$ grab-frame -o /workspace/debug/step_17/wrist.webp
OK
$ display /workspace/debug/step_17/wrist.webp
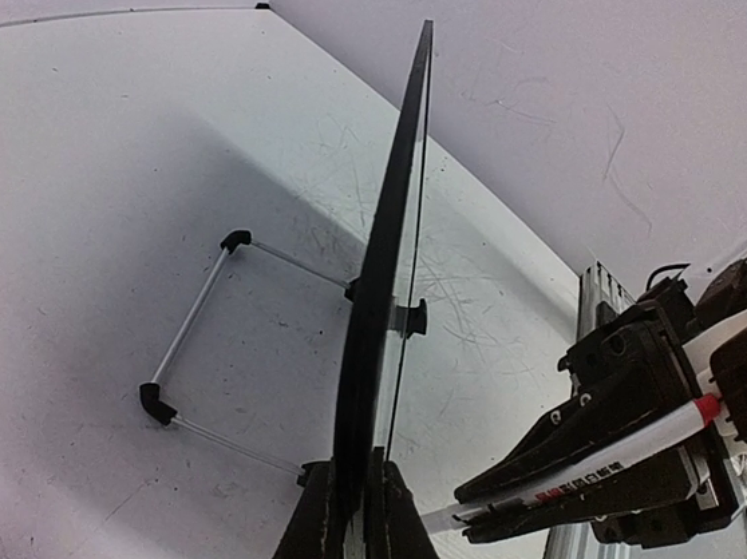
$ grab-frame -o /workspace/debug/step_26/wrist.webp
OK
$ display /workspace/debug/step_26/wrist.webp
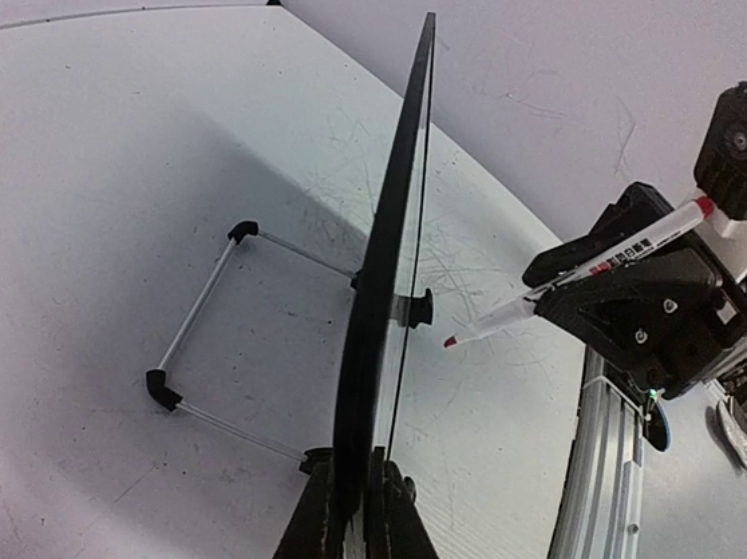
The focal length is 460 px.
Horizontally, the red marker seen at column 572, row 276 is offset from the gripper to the right.
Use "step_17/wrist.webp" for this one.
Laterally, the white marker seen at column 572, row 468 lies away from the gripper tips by 7.0 centimeters right.
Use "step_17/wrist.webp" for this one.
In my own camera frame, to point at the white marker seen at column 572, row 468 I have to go down.
